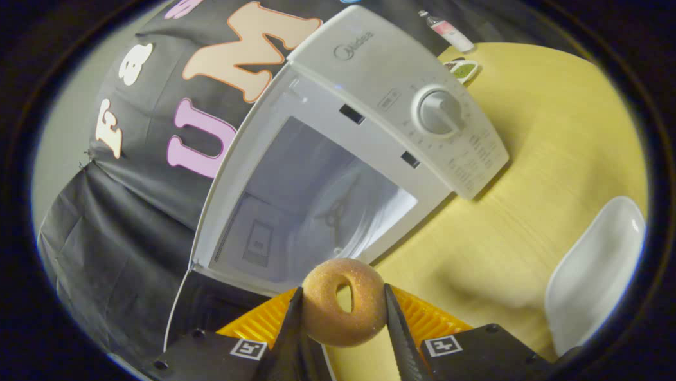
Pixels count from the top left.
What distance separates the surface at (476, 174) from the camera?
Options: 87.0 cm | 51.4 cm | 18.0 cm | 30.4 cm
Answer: 18.0 cm
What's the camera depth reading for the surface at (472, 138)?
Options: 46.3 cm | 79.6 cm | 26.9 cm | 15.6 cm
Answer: 15.6 cm
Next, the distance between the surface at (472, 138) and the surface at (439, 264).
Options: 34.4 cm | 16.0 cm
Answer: 16.0 cm
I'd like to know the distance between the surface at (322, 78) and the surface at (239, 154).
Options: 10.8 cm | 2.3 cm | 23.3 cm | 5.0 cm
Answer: 10.8 cm
